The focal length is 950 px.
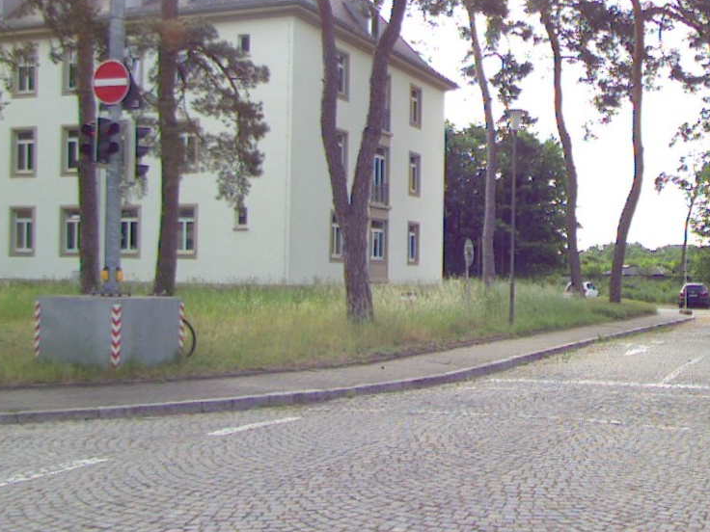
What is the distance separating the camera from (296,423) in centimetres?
924

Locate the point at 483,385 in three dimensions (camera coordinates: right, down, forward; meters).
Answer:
(1.73, 1.54, 12.49)

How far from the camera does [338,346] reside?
15.9 m

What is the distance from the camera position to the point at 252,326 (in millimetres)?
18941

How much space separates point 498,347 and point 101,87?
8.30 metres

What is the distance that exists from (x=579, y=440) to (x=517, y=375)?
614cm

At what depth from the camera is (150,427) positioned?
9.10m

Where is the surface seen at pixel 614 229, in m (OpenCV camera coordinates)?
(11.10, -1.51, 39.68)

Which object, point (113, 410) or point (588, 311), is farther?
point (588, 311)

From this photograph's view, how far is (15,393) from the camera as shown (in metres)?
11.3

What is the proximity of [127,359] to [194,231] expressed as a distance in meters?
28.4

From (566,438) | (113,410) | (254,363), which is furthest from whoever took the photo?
(254,363)

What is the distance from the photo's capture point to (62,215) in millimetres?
44744

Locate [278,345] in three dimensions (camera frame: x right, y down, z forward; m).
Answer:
(-1.19, 1.22, 15.46)

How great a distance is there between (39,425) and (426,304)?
11995mm

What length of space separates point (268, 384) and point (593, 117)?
1420 inches

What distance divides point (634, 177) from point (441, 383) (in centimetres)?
2849

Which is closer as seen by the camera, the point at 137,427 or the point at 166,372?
the point at 137,427

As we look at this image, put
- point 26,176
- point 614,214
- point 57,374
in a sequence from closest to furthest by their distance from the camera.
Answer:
point 57,374, point 614,214, point 26,176

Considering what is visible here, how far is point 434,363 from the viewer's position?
15119 millimetres

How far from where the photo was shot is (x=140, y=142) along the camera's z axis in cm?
1368

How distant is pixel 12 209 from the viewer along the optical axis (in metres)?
46.1

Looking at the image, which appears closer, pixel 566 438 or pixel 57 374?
pixel 566 438
